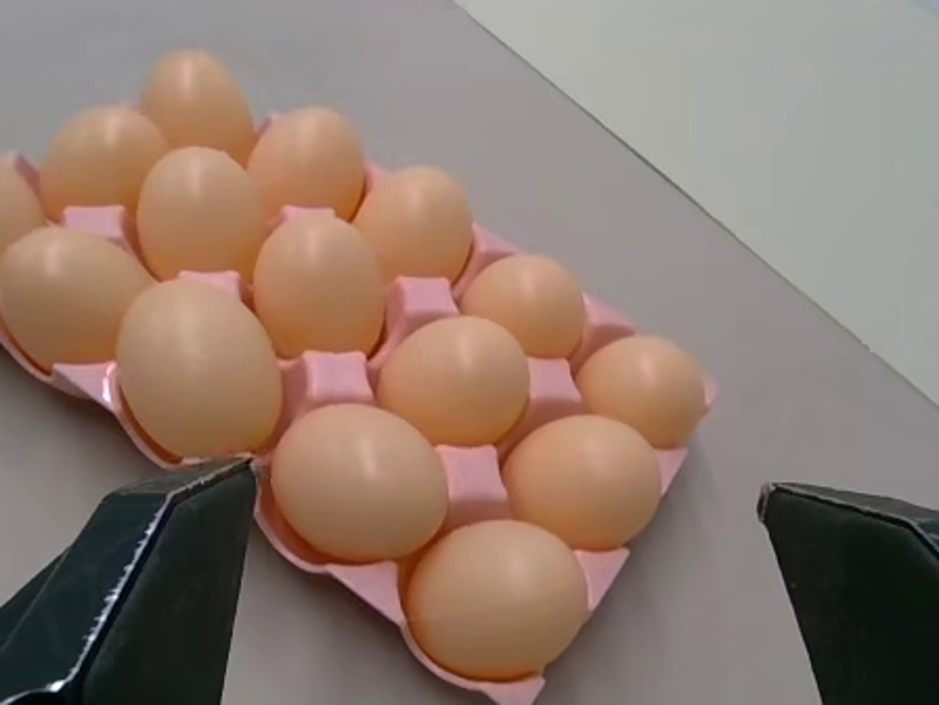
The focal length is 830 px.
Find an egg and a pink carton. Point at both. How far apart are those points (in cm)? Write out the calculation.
Egg: pixel (390, 513), depth ≈ 19.7 cm
Pink carton: pixel (315, 380), depth ≈ 22.3 cm
Difference in the image plane ≈ 4.0 cm
Depth difference = 22.3 - 19.7 = 2.6 cm
Total distance = sqrt(difference in the image plane^2 + depth difference^2) = sqrt(4.0^2 + 2.6^2) = 4.8 cm
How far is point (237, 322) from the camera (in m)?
0.207
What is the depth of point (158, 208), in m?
0.243
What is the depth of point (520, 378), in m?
0.236
